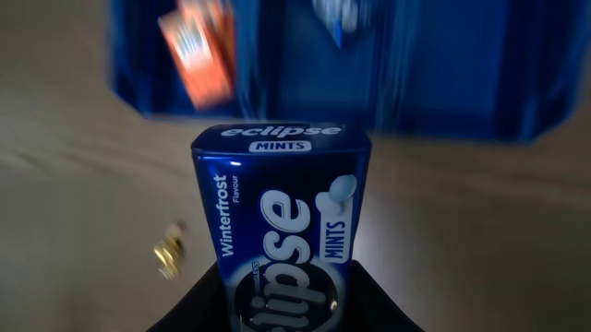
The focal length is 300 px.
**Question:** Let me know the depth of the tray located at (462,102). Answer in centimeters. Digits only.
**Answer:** 25.0

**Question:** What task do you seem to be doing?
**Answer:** Probably sorting small packs into a tray.

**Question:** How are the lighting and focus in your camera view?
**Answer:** Dim, with a blurry background.

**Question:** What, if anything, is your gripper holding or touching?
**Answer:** My gripper is holding a dark blue pack of Eclipse mints.

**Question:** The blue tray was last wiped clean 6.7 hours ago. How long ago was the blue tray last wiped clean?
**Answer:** The blue tray was last wiped clean 6.7 hours ago.

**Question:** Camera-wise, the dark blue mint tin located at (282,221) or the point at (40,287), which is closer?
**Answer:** dark blue mint tin located at (282,221)

